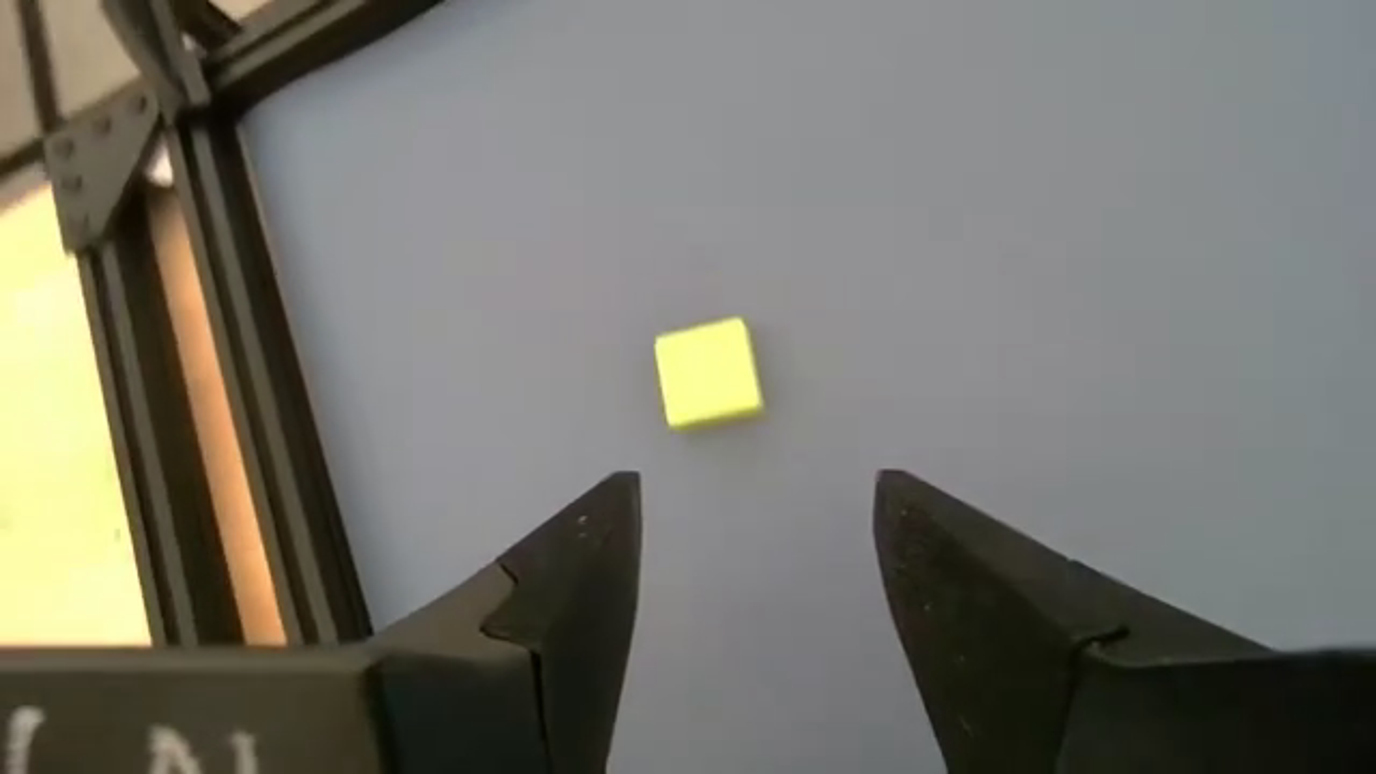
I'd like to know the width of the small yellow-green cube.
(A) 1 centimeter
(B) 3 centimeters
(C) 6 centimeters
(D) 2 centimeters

(B) 3 centimeters

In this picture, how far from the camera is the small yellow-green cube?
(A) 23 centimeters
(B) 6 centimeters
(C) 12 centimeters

(A) 23 centimeters

